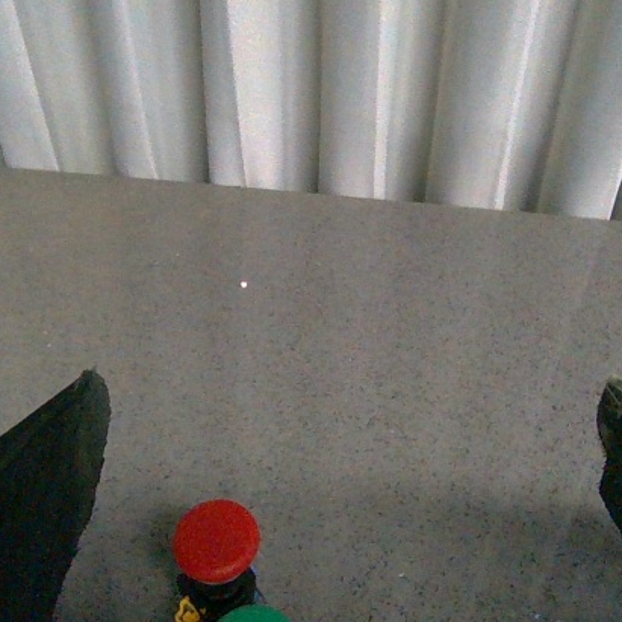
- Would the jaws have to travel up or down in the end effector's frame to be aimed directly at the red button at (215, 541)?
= down
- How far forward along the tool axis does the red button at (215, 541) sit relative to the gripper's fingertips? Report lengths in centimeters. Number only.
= 9.2
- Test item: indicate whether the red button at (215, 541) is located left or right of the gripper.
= left
